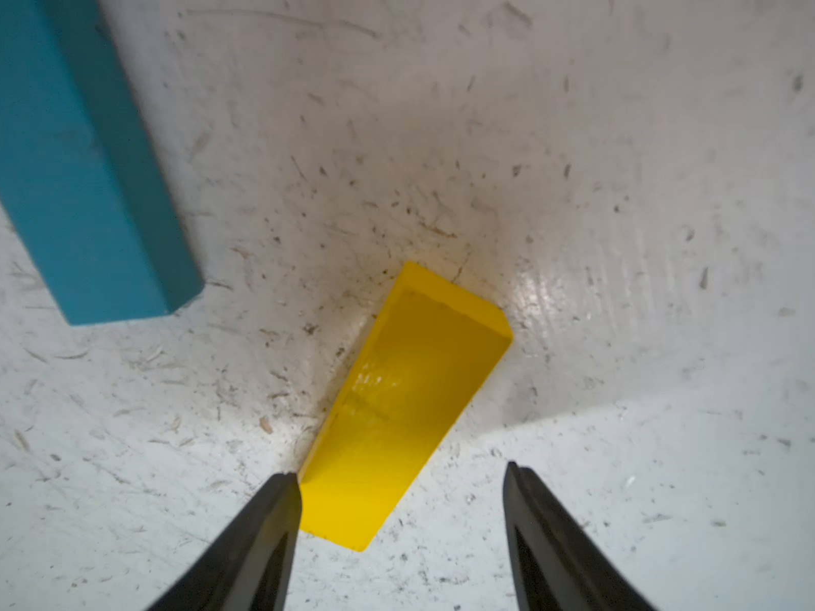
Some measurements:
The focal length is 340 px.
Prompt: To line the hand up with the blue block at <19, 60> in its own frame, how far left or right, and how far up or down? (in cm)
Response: To line the gripper up with the blue block at <19, 60> in its own frame, it should move 7.2 centimetres to the left and 9.7 centimetres up.

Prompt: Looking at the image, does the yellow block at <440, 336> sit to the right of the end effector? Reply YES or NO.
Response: YES

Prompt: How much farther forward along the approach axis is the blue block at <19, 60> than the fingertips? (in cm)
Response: Roughly 1.5 centimetres.

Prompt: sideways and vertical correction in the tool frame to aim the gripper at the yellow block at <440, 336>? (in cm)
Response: The gripper should go 1.2 centimetres to the right and 4.4 centimetres up.

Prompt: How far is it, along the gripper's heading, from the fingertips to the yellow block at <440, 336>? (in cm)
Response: The yellow block at <440, 336> is 0.9 centimetres ahead.

